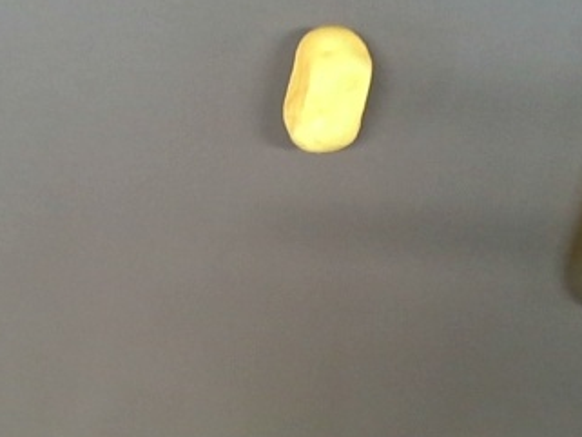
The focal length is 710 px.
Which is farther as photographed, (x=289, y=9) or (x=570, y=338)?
(x=570, y=338)

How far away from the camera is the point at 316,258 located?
603 millimetres

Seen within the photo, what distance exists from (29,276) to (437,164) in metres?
0.36

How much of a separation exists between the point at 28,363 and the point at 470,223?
40.9cm

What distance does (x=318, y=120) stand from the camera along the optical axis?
517mm

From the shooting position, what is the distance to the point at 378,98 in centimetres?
56.5

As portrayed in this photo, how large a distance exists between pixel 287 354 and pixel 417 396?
4.90 inches

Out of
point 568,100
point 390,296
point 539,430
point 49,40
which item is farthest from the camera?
point 539,430

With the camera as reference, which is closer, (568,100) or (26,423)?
(568,100)

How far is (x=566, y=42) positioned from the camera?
1.834 feet

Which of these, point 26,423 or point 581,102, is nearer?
point 581,102

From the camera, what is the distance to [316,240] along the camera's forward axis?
1.963 ft

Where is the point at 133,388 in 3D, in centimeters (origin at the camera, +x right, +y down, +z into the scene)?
(-14.6, 15.8, 63.4)

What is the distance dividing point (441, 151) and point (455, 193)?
0.123 ft

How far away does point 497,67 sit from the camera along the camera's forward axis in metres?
0.56

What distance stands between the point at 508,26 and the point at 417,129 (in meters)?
0.10

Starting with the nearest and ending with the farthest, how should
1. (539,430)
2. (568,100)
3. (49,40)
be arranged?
(49,40), (568,100), (539,430)

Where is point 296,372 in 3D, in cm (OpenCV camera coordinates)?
(0.4, 13.9, 63.6)

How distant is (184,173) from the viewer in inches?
22.60

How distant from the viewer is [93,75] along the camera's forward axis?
54.5 cm

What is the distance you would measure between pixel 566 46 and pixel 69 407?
520mm

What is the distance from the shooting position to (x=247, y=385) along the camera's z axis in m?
0.64

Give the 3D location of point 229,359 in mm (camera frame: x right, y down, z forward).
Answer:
(-56, 127, 629)
